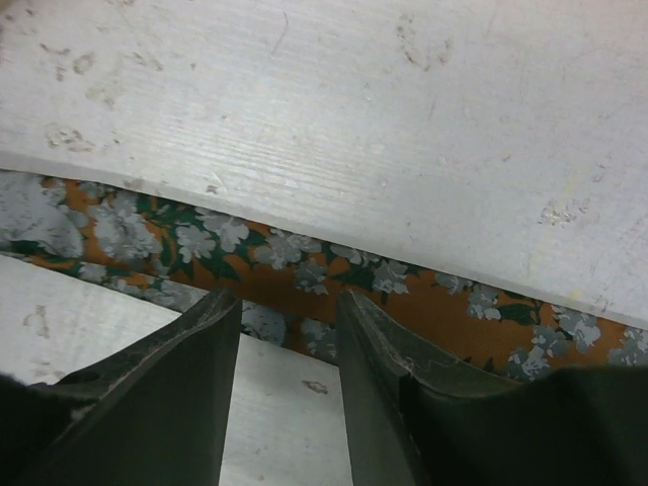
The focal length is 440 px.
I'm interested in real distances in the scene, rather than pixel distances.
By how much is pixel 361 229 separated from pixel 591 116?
10.2 cm

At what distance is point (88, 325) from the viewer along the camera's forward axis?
18.1cm

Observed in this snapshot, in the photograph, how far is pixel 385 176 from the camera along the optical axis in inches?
7.11

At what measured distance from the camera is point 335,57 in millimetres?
179

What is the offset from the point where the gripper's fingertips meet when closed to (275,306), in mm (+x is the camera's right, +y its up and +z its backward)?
(-7, -8, -30)

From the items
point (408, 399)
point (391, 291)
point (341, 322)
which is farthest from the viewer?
point (391, 291)

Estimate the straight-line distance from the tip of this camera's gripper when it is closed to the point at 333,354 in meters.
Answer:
0.045

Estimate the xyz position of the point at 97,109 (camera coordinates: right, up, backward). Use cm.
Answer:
(-9.5, 5.6, -17.8)

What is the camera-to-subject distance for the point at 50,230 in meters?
0.175

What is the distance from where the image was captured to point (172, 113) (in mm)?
178

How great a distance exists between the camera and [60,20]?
0.176 metres

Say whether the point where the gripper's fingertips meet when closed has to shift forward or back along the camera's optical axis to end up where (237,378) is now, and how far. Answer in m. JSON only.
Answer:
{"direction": "forward", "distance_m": 0.033}

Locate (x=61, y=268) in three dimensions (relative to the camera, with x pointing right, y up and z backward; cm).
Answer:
(-11.1, -1.1, -17.8)

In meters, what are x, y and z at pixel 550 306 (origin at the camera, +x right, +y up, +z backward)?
(0.090, -0.025, -0.181)

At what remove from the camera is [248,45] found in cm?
17.8

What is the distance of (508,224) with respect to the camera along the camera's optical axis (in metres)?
0.182

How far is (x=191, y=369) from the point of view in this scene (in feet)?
0.271

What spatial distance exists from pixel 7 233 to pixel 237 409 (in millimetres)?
121

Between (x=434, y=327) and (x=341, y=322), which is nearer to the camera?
(x=341, y=322)

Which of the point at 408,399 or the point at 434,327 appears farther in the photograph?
the point at 434,327

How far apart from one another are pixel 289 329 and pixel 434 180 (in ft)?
0.278

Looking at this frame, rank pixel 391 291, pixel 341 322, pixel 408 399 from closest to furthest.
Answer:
pixel 408 399 → pixel 341 322 → pixel 391 291

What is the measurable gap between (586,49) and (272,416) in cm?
19.6

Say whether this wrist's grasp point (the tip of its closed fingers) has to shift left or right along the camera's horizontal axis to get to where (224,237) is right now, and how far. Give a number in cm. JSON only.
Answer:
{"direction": "left", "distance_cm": 2.8}

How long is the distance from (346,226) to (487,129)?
69 mm

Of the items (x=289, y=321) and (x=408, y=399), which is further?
(x=289, y=321)

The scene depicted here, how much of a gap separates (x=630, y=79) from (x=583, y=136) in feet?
0.093
